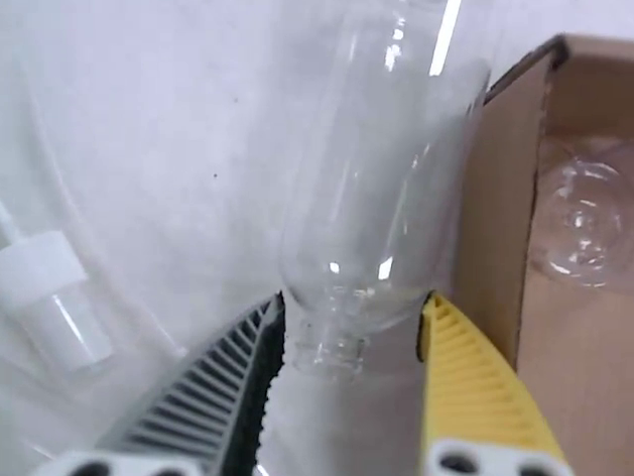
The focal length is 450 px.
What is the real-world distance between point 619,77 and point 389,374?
0.102 metres

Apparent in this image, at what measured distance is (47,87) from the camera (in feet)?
0.479

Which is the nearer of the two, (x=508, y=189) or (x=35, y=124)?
(x=508, y=189)

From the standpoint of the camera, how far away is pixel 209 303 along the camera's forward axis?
142 mm

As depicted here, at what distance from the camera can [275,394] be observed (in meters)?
0.141

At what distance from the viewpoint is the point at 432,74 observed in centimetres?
15.4

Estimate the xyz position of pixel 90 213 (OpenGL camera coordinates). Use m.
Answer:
(-0.071, 0.008, -0.143)

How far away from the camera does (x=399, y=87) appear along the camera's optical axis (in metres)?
0.153

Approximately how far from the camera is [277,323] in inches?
4.63

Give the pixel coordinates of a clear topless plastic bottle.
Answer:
(385, 168)

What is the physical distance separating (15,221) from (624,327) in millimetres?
197

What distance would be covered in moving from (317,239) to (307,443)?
0.206 feet

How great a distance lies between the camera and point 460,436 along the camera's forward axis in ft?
0.265

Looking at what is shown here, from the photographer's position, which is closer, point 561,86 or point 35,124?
point 561,86

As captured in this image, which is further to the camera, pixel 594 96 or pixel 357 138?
pixel 357 138

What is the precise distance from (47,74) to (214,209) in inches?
2.70

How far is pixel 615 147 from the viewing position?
0.493 ft

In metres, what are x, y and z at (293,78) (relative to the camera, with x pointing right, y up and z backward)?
(-0.008, 0.053, -0.151)
